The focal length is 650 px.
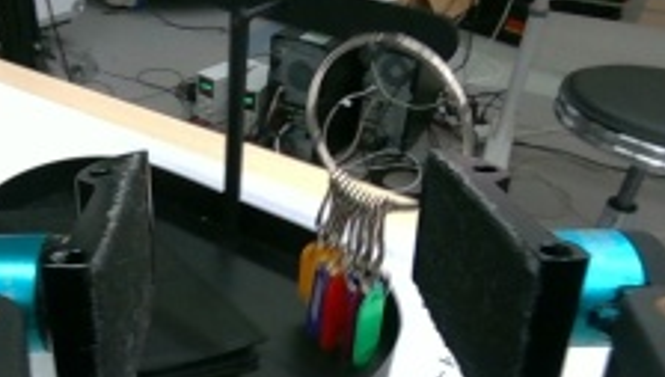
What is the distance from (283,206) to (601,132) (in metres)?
0.673

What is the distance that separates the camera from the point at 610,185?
1.969 meters

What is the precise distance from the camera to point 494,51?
2833 mm

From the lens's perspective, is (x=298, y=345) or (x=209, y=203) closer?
(x=298, y=345)

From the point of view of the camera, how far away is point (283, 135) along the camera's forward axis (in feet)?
6.029

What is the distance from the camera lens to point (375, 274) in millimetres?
347

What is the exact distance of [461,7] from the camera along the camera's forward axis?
2.751m

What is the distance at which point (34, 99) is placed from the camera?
616 mm

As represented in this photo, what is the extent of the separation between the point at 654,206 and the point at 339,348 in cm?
174.7

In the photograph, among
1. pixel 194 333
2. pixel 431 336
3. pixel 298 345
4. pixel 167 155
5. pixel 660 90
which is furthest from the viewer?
pixel 660 90

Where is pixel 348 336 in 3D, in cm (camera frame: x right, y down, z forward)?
(0.8, 8.4, 36.3)

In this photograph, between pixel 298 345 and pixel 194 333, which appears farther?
pixel 298 345

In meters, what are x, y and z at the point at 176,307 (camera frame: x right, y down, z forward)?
(-0.086, 0.065, 0.343)

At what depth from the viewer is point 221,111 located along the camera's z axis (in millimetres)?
1982

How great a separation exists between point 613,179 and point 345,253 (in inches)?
72.48

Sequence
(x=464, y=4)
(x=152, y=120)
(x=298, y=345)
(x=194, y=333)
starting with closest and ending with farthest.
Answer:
(x=194, y=333)
(x=298, y=345)
(x=152, y=120)
(x=464, y=4)

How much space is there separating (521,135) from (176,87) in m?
1.136

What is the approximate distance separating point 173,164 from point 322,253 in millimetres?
236

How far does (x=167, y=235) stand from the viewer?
45.3 centimetres

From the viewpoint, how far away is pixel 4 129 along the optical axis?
561 millimetres

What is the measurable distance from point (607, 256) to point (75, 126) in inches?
22.23

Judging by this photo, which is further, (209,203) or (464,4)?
(464,4)

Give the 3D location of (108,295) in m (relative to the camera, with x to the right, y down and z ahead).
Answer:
(-0.030, 0.014, 0.082)
